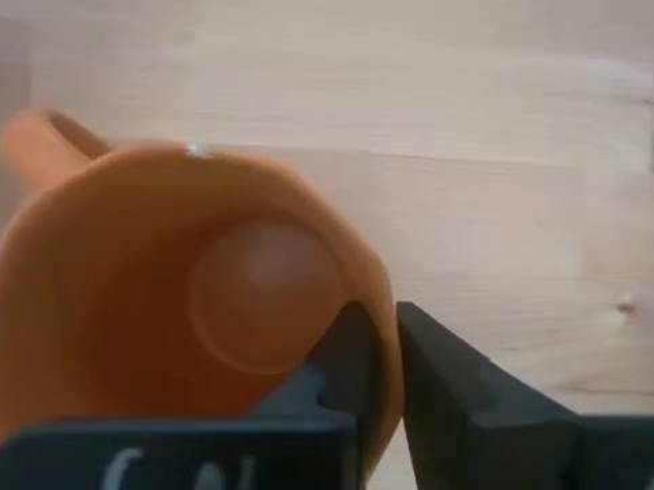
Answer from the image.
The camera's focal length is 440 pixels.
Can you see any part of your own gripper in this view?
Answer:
Yes, at the bottom.
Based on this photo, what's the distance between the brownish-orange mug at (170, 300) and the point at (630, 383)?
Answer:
Approximately 18.6 centimetres
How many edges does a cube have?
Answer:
Twelve edges
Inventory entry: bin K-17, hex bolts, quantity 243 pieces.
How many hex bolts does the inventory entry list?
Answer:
The entry lists 243 hex bolts.
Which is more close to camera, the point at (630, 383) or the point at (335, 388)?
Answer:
The point at (335, 388)
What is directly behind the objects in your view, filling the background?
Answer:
A pale wooden surface is behind them.
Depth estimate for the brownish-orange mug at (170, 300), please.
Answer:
Approximately 15.3 centimetres
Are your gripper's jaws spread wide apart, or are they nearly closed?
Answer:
They are nearly closed, with the rim of the mug between them.
